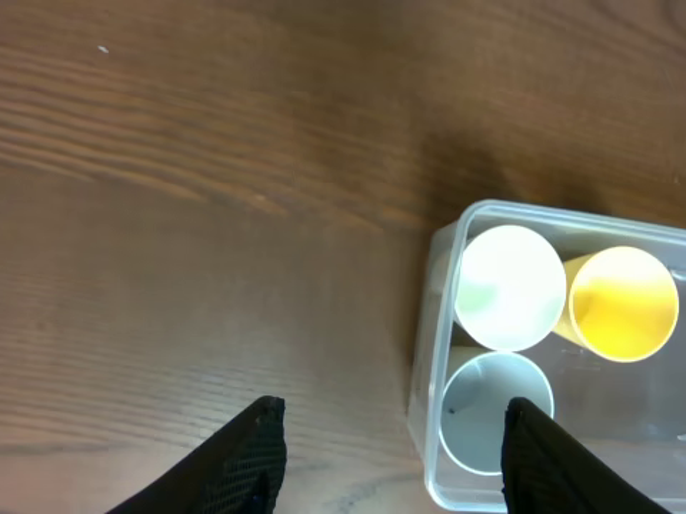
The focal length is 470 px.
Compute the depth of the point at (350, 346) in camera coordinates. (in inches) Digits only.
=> 14.2
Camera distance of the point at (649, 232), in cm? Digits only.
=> 28.0
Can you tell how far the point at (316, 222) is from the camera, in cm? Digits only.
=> 35.8
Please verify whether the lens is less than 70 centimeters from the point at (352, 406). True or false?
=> true
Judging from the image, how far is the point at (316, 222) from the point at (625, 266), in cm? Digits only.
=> 22.4
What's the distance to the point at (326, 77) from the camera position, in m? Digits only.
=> 0.360
